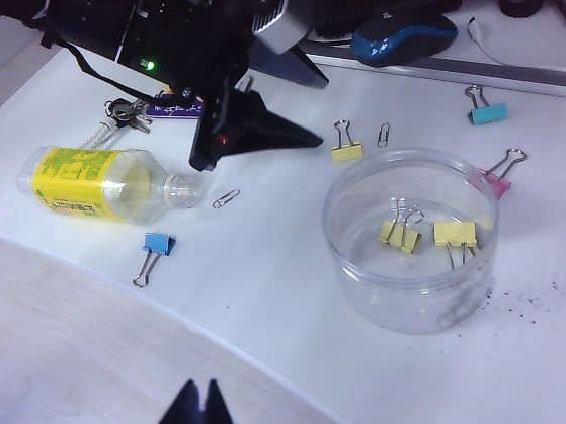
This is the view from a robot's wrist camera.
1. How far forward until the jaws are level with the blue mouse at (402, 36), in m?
The forward distance from the fingertips along the approach axis to the blue mouse at (402, 36) is 0.370m.
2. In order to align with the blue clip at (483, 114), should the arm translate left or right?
To reach the blue clip at (483, 114), the hand has to go right.
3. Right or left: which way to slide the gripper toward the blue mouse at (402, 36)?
To bring the tool in line with the blue mouse at (402, 36), nudge it right.
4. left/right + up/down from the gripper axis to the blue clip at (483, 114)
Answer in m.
In gripper coordinates, pointing the fingers straight at the blue clip at (483, 114) calls for a shift of 0.188m to the right and 0.047m down.
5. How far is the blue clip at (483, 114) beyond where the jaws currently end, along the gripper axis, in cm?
The axial distance from the jaws to the blue clip at (483, 114) is 29.0cm.
